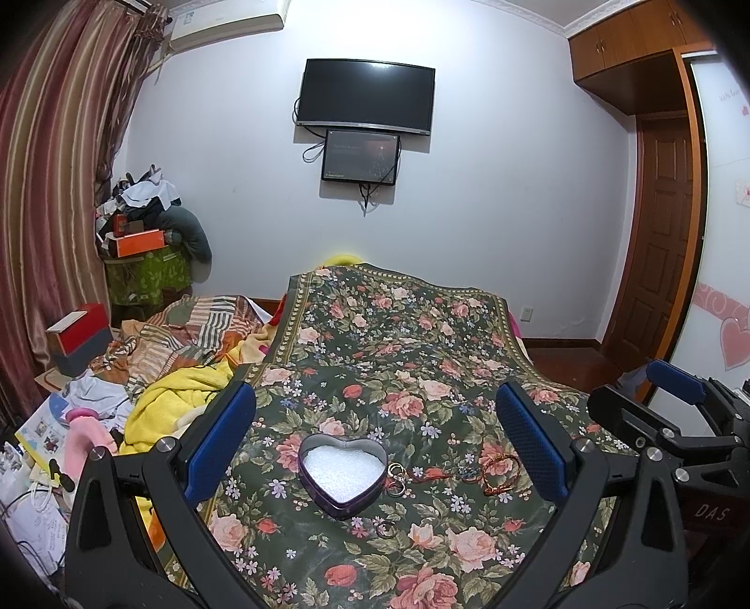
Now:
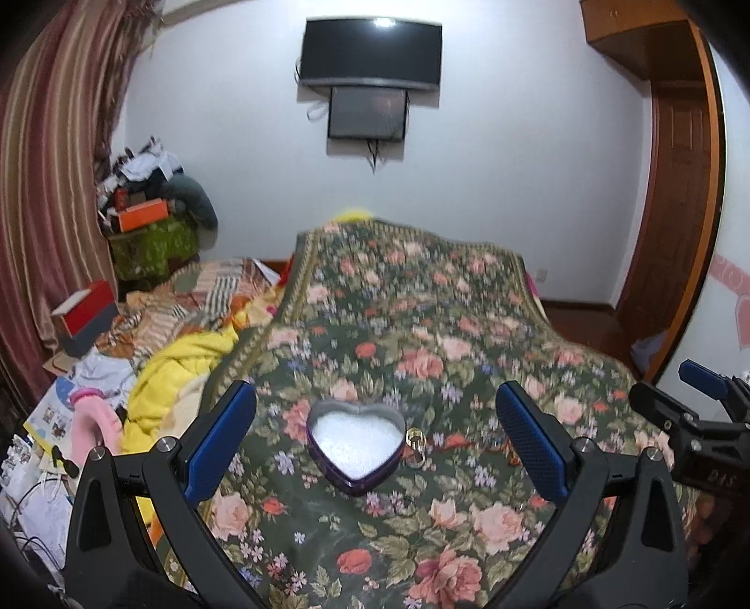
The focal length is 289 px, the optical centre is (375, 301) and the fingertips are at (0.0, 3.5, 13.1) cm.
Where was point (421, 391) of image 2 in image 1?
[402, 429]
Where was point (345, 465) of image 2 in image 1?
[332, 491]
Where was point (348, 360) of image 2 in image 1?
[336, 400]
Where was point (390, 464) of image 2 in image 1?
[373, 491]
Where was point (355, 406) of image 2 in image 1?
[341, 441]
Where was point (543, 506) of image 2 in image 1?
[516, 529]
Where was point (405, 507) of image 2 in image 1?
[387, 530]
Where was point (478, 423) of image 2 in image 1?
[455, 457]
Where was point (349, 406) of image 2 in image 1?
[337, 440]
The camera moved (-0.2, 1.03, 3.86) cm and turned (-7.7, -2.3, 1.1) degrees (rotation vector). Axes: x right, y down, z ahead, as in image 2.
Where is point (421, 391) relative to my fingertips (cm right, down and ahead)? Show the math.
Match in image 1: (402, 429)
Lens distortion: small
Without the rotation = (402, 429) rotated by (7.7, 2.3, -1.1) degrees = (414, 385)
Disparity in x = 414 - 421 = -7 px, too small to triangulate
Estimated depth: about 33.6 cm
Right of the camera: about 5.5 cm
Down from the camera: about 11.0 cm
Offset = (right, down, depth) - fingertips = (5.5, 11.0, 33.6) - (0.0, 3.5, 13.1) = (5.5, 7.5, 20.5) cm
Between the fingers? no
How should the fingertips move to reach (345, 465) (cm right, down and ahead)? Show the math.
Match in image 1: (332, 491)
Lens distortion: too large to triangulate
Estimated depth: about 22.9 cm
Right of the camera: about -2.8 cm
Down from the camera: about 14.8 cm
Offset = (right, down, depth) - fingertips = (-2.8, 14.8, 22.9) - (0.0, 3.5, 13.1) = (-2.8, 11.3, 9.8) cm
Between the fingers? no
